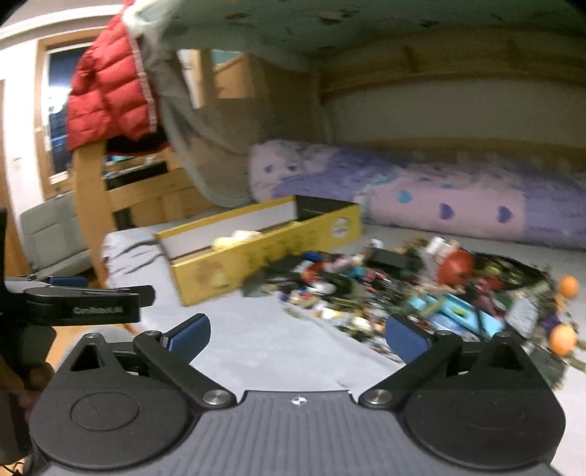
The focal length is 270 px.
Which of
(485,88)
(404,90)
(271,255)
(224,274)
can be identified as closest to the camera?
(224,274)

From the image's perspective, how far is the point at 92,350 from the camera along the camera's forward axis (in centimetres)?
6.8

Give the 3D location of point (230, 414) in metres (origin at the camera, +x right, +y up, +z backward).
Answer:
(-0.014, -0.035, -0.049)

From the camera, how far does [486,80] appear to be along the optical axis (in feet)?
3.200

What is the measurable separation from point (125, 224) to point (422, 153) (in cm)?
156.8

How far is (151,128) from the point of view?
0.777 metres

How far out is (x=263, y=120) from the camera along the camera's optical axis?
1.293 m

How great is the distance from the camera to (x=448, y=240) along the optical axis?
64.6 centimetres

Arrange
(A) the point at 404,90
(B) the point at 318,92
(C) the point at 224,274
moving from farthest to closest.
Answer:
(B) the point at 318,92 > (A) the point at 404,90 > (C) the point at 224,274

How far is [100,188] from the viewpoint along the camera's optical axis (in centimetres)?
76.4

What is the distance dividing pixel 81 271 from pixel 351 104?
2.296 metres

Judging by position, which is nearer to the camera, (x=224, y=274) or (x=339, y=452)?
(x=339, y=452)

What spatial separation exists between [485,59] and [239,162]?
1.433 m

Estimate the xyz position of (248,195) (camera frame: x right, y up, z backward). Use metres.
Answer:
(-0.248, 0.271, -1.296)

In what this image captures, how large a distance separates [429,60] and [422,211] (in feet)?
3.592

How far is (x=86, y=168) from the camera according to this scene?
2.321 feet

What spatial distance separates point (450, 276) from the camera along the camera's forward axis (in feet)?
1.234

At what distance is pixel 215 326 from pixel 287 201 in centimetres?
63.9

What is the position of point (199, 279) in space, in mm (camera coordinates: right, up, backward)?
(-201, -57, -523)

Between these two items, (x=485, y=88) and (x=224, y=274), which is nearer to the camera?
(x=224, y=274)

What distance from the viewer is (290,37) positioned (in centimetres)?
109.4

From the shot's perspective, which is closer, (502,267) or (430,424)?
(430,424)

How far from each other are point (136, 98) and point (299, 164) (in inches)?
32.69
